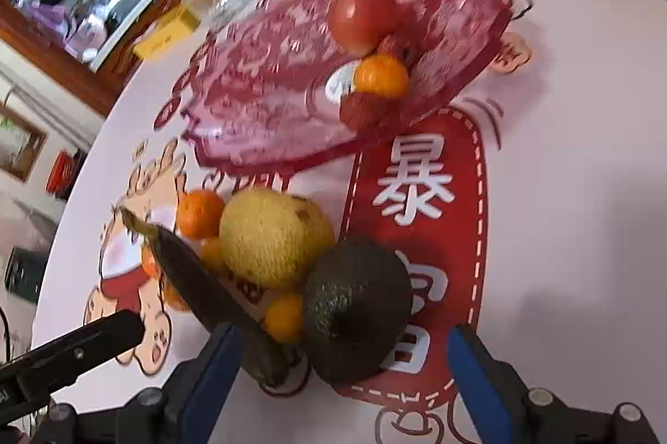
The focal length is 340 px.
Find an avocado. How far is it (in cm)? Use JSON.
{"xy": [356, 299], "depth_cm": 15.6}
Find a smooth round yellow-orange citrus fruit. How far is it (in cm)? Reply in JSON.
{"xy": [198, 213], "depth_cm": 25.8}
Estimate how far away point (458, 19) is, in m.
0.22
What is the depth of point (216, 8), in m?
0.47
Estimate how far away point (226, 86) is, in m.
0.29
